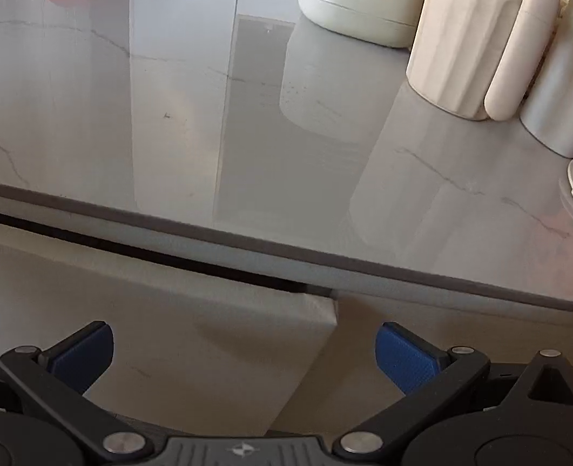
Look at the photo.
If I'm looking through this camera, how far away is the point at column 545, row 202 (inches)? 8.6 inches.
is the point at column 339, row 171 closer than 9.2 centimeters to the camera No.
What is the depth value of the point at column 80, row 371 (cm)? 9.6 centimeters.
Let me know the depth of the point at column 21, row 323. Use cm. 18.9 centimeters.
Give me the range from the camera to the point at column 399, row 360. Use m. 0.112 meters.
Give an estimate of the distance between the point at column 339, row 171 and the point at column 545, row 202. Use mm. 146 millimeters.
